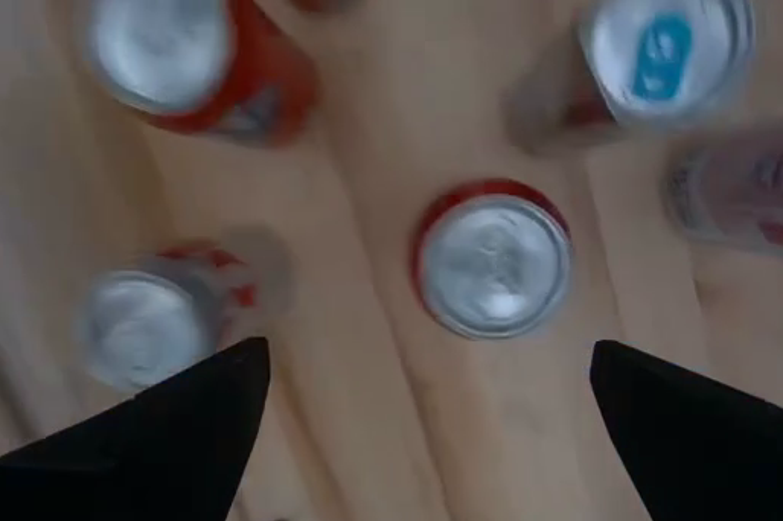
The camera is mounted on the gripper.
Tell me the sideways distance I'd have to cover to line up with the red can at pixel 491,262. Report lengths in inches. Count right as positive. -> +1.0
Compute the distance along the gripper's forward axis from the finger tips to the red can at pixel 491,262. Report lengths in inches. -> 2.9
